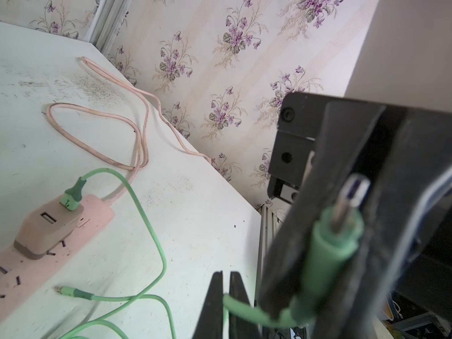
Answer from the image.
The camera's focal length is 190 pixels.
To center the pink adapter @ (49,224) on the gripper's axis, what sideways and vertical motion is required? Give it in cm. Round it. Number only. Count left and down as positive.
(+16, +3)
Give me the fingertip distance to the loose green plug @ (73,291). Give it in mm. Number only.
212
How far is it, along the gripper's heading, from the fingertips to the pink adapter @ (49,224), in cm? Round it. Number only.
7
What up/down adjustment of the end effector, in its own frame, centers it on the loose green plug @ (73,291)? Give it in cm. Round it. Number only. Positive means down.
+11
